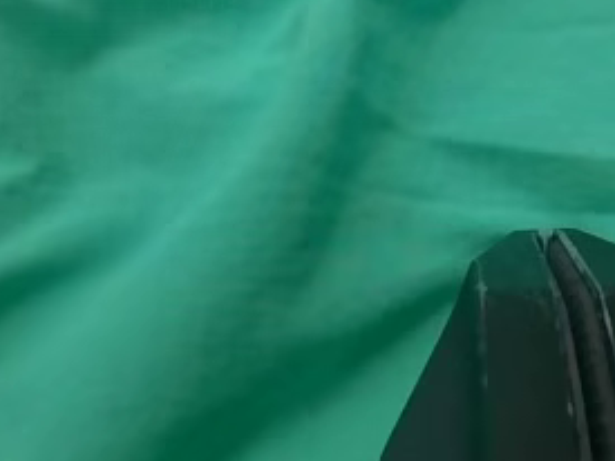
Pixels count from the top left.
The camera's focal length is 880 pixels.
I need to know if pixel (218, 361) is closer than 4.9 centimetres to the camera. no
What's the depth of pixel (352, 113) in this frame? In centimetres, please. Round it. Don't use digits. ten centimetres
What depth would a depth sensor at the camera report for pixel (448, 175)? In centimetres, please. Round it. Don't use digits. ten centimetres
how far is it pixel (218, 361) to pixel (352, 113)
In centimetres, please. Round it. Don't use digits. three centimetres
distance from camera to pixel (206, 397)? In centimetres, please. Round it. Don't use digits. nine centimetres
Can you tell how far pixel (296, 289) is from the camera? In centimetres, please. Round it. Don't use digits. nine centimetres
